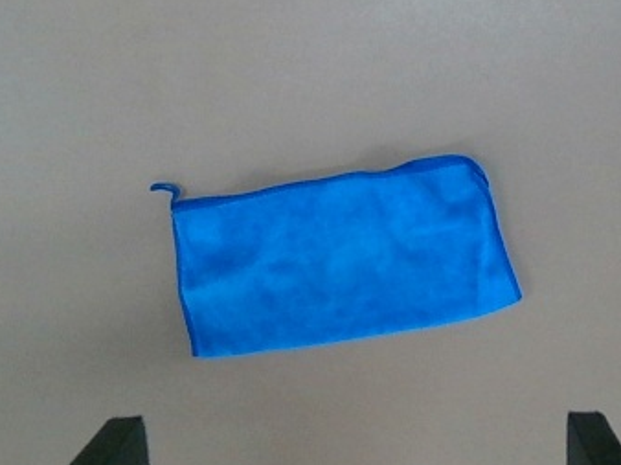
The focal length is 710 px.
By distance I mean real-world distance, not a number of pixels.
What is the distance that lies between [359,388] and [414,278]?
11.8cm

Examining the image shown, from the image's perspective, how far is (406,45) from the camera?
1.921ft

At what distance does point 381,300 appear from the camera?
2.096ft

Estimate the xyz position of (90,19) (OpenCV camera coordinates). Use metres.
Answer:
(-0.183, -0.180, 0.612)

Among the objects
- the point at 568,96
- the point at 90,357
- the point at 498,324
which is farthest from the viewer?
the point at 90,357

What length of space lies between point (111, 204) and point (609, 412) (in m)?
0.488

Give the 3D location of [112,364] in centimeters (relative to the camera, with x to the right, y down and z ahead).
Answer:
(-17.6, 11.8, 68.7)

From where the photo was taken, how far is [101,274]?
0.667 meters

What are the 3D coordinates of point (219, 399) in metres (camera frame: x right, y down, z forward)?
(-0.081, 0.152, 0.684)

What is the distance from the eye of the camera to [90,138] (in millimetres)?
638

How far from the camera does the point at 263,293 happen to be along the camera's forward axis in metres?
0.651

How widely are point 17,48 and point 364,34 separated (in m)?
0.295

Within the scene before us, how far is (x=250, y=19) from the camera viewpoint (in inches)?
23.46

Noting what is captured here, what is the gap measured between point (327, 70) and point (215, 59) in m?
0.095

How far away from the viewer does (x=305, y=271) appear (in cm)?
64.2

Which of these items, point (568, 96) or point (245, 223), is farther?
point (245, 223)

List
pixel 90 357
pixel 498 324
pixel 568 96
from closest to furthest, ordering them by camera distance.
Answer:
pixel 568 96
pixel 498 324
pixel 90 357

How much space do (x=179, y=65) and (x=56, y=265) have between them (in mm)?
212

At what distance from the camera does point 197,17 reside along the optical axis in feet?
1.971

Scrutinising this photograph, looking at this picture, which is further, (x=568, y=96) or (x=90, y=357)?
(x=90, y=357)

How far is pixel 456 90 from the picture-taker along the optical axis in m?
0.590

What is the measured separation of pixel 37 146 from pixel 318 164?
24.4cm

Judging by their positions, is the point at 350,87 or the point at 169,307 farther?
the point at 169,307
